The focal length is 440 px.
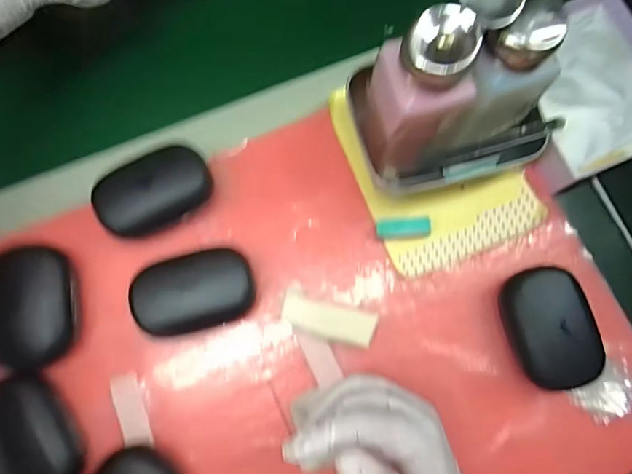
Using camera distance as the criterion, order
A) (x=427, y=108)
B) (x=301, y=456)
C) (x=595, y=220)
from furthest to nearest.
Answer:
(x=595, y=220) > (x=427, y=108) > (x=301, y=456)

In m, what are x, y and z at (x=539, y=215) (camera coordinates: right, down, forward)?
(0.168, -0.016, 0.328)

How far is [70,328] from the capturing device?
30.6 centimetres

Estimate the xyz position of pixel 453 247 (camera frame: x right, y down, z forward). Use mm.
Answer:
(106, 9, 333)

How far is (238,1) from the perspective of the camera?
1.587 ft

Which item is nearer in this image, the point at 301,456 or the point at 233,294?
the point at 301,456

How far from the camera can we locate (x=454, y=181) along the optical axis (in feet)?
1.100

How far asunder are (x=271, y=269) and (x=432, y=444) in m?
0.164

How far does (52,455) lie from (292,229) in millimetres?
220

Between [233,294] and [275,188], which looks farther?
[275,188]

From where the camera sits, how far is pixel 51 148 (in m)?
0.409

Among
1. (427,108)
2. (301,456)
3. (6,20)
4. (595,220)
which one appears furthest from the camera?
(595,220)

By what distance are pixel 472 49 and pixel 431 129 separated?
0.059 meters

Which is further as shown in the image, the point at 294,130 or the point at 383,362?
the point at 294,130

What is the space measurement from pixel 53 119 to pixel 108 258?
6.62 inches

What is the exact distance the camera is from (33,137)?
1.288ft

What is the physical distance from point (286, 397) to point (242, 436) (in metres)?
0.041

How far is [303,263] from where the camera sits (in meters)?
0.334

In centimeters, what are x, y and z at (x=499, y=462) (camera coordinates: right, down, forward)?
(13.3, 16.3, 30.9)

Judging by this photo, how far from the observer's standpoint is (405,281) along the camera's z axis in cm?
32.8

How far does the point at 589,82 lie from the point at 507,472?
292 millimetres

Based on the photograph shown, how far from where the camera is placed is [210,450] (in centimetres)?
30.8

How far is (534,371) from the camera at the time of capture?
0.295 meters
